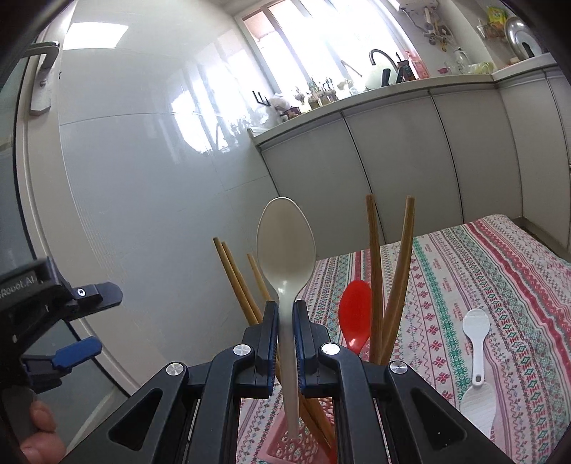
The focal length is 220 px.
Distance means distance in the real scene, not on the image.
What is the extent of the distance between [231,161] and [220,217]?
0.827ft

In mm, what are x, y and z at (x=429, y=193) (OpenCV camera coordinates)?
(608, -244, 770)

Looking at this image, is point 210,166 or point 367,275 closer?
point 367,275

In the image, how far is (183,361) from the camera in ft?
1.327

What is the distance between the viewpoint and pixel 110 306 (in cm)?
11.2

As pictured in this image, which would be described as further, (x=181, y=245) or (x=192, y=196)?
(x=192, y=196)

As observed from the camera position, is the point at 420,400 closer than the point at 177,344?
Yes

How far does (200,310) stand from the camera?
0.490m

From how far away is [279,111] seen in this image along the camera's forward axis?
1286 mm

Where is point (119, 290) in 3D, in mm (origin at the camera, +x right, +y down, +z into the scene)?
(-123, 29, 126)

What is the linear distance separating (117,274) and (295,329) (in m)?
0.394

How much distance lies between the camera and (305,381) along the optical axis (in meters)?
0.069

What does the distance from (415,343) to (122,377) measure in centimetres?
39.1

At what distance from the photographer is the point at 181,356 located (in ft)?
1.322

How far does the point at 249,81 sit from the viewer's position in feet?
3.334

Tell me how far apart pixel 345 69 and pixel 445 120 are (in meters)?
0.934

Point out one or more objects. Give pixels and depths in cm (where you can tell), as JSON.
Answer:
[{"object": "patterned tablecloth", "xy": [499, 286]}, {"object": "pink basket", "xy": [285, 442]}, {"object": "beige spoon", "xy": [285, 250], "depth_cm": 13.8}, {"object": "red spoon", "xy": [354, 317], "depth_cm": 13.7}]

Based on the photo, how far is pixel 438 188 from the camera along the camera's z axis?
746 millimetres
